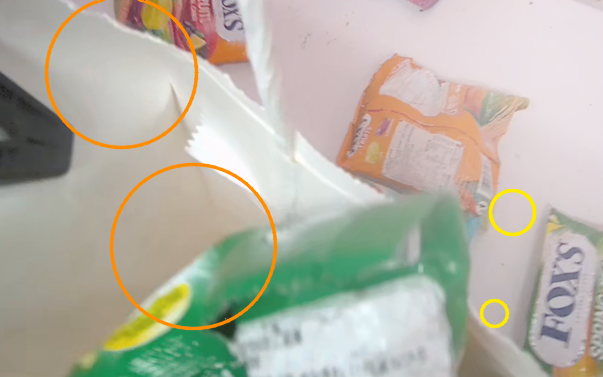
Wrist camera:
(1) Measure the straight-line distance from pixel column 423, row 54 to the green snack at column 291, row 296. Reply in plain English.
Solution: Looks like 444 millimeters.
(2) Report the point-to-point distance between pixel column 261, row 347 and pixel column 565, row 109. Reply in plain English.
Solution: Approximately 453 millimeters.
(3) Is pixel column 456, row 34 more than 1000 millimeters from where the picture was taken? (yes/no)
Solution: no
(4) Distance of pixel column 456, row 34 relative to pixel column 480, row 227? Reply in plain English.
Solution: Close to 216 millimeters.
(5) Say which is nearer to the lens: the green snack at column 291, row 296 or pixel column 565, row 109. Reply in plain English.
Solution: The green snack at column 291, row 296 is closer.
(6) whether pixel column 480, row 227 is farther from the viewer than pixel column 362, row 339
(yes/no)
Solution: yes
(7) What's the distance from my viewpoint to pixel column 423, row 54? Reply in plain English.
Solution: 470 millimeters from the camera.
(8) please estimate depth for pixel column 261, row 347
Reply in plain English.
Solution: Close to 74 millimeters.
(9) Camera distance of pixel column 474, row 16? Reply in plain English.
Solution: Close to 487 millimeters.
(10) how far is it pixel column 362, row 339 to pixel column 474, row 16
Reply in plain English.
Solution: Best guess: 499 millimeters.
